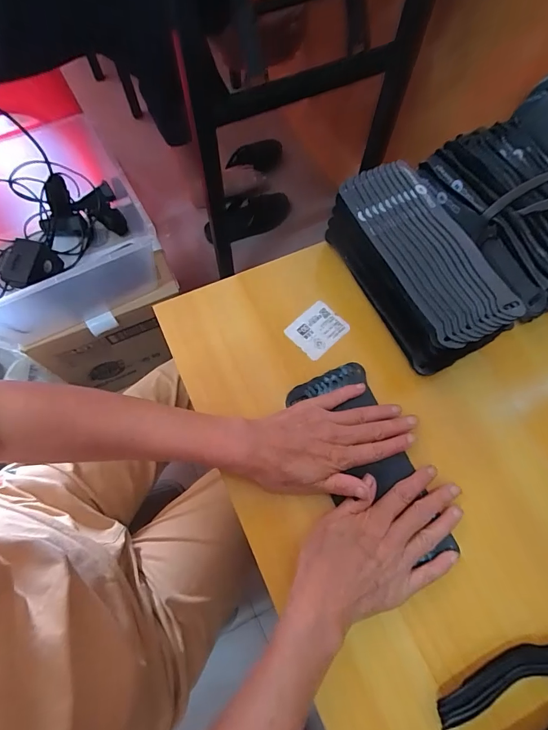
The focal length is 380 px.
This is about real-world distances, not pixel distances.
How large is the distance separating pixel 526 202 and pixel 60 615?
0.557 m

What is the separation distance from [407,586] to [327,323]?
0.259 metres

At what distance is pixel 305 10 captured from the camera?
0.838 metres

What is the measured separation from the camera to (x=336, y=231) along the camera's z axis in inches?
16.84

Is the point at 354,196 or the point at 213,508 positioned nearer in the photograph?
the point at 354,196

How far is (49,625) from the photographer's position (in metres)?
0.289

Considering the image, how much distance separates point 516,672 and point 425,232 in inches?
14.98

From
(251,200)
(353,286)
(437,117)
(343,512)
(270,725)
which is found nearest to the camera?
(270,725)

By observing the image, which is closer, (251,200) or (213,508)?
(213,508)

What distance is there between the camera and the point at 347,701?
29.6 centimetres

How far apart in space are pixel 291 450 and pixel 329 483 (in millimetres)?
44

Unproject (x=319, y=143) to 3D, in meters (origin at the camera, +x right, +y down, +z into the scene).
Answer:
(0.150, -0.730, 1.267)

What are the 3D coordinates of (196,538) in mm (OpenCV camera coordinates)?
(-92, 206, 457)

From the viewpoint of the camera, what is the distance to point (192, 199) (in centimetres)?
113.7

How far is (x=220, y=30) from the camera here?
0.803m

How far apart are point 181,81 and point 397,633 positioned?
993 millimetres

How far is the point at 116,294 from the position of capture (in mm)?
648

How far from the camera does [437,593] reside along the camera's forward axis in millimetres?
347

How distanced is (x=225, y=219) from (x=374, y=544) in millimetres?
991

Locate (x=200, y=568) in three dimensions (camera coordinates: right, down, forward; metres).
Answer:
(-0.083, 0.230, 0.436)

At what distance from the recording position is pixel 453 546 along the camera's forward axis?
343 millimetres

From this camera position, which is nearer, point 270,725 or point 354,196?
point 270,725

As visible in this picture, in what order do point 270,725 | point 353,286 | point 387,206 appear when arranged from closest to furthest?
point 270,725 → point 387,206 → point 353,286
